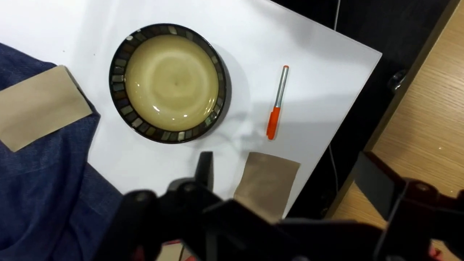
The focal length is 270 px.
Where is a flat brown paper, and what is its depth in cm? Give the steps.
Position in the image: (269, 177)
Edges: (242, 177), (289, 194)
Apparent span = √((289 − 242)² + (194 − 177)²) = 50 px
True span ≈ 10.6 cm
Depth = focal length × true span ÷ apparent span = 270 × 10.6 ÷ 50 = 57.2 cm
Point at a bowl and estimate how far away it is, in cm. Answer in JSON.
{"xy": [172, 83], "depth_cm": 48.6}
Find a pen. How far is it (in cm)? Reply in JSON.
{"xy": [278, 104], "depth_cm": 49.5}
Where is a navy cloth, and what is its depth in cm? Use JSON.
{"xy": [40, 192], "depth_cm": 49.8}
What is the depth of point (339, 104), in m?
0.493
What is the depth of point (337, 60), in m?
0.471
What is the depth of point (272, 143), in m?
0.523
